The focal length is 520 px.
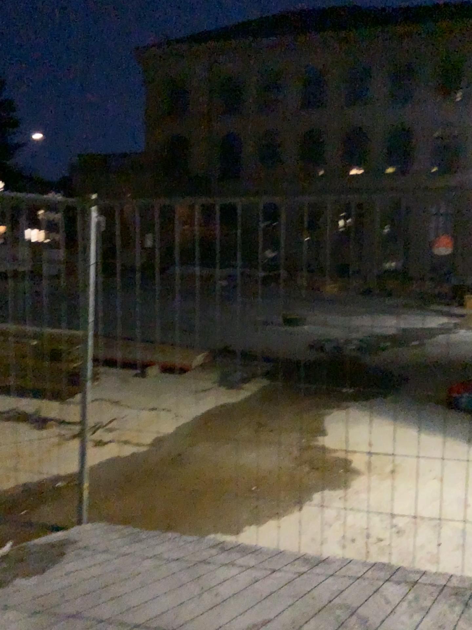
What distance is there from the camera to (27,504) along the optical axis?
10.9 feet

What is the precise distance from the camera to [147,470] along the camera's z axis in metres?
4.13

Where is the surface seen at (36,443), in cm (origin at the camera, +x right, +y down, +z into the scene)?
(-166, 113, 440)

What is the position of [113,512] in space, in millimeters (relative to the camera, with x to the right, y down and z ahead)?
(-793, 1324, 3406)

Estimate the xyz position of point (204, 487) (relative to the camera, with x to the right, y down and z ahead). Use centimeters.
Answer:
(-22, 129, 378)

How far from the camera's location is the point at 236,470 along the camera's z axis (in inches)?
161

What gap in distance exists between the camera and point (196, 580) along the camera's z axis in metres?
2.22

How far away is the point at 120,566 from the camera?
2365 mm

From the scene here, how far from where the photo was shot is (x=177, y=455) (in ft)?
14.4

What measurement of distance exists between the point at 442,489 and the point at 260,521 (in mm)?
1420

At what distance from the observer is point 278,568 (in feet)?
7.68

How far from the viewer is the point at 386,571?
2305 mm

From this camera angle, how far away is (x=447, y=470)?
410cm

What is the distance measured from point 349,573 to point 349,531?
0.92 metres
